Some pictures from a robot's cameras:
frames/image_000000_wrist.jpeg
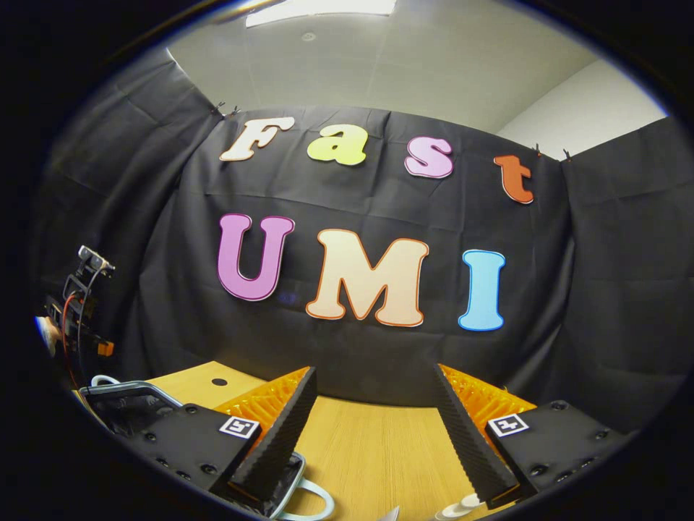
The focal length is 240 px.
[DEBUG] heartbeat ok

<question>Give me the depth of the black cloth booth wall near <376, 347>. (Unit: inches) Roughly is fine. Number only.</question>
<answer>27</answer>
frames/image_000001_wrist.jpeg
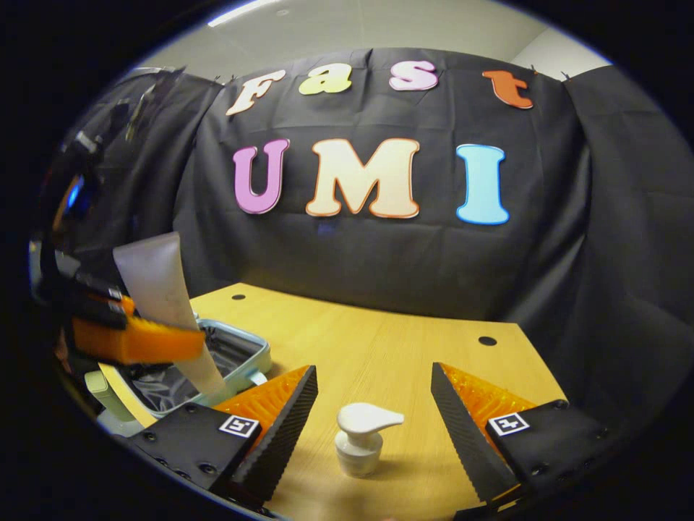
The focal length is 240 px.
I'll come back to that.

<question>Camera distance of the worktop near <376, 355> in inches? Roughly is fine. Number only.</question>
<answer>20</answer>
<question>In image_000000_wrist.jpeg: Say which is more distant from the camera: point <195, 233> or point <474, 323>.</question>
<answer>point <195, 233></answer>
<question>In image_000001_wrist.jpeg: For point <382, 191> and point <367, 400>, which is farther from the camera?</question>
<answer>point <382, 191></answer>
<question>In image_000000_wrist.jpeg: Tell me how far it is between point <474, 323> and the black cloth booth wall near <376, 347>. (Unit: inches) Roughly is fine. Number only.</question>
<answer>14</answer>
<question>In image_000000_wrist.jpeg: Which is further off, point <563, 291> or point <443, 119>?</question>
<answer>point <443, 119></answer>
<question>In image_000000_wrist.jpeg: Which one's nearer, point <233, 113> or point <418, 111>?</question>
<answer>point <233, 113></answer>
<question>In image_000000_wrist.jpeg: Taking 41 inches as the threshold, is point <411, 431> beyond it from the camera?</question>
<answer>Nope</answer>
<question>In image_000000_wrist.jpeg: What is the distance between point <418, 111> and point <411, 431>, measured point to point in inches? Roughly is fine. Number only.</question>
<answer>125</answer>
